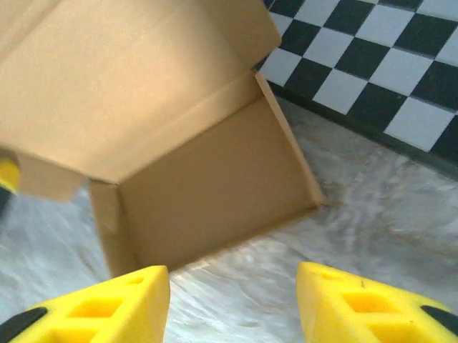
Operator: Is the horizontal gap from the checkered board @ (376, 61) to the left edge bigger than half the image width?
Robot: yes
Operator: Trimming one side off the image so that the part of the checkered board @ (376, 61) is cut out, which side goes, the left or right?
Robot: right
